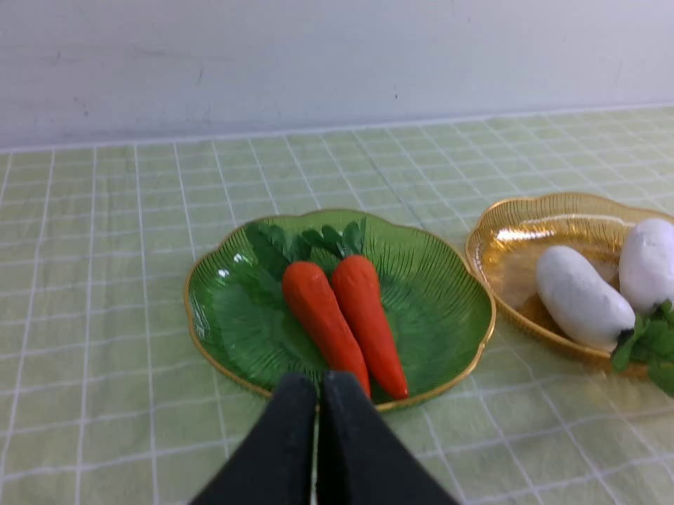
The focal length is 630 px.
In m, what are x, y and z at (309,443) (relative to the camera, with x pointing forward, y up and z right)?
(0.089, -0.027, -0.004)

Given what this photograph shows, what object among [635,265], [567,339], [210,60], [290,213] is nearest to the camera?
[567,339]

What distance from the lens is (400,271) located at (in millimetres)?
587

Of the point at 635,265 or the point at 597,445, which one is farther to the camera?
the point at 635,265

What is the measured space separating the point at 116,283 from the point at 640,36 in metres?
0.818

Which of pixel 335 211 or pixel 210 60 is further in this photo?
pixel 210 60

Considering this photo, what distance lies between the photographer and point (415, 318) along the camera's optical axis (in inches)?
21.50

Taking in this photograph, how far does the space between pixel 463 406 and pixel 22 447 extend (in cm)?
30.8

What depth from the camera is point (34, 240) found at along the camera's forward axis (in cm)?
60.8

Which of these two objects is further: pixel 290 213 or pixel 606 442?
pixel 290 213

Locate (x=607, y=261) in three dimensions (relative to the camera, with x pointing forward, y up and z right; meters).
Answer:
(0.633, -0.009, 0.262)

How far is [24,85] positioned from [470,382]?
0.607m

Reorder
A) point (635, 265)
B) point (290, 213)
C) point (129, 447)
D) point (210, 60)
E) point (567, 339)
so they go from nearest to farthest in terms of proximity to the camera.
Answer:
point (129, 447)
point (567, 339)
point (635, 265)
point (290, 213)
point (210, 60)

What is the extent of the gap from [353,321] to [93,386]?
0.667ft

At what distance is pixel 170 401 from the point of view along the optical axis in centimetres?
45.7

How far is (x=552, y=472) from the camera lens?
43.1 centimetres

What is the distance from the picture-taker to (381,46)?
0.844 metres

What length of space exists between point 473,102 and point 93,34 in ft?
1.726

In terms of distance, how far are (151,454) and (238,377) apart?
7.6 cm

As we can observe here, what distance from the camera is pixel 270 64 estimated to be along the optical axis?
814 mm

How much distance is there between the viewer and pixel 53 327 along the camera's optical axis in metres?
0.513

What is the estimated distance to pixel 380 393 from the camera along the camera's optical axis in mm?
468

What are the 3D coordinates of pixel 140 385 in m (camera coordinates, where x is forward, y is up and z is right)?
(0.468, -0.100, -0.147)
